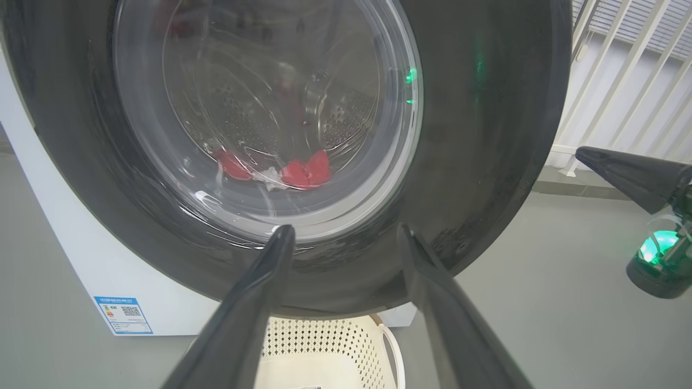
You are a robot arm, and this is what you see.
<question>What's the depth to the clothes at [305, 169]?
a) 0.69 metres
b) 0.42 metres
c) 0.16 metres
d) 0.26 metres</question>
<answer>b</answer>
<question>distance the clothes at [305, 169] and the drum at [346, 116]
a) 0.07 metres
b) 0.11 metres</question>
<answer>b</answer>
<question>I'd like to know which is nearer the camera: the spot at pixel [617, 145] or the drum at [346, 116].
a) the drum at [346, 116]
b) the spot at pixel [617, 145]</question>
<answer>a</answer>
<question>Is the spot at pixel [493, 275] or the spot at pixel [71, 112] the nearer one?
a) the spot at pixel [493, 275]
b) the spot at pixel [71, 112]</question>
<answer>b</answer>
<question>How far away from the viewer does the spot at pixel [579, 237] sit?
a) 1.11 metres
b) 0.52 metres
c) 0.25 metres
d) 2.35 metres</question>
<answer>a</answer>
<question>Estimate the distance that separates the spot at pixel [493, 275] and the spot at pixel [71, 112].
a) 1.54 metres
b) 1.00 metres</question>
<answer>b</answer>
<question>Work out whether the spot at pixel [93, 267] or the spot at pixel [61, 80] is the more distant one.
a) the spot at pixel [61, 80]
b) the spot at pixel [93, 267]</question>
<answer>b</answer>
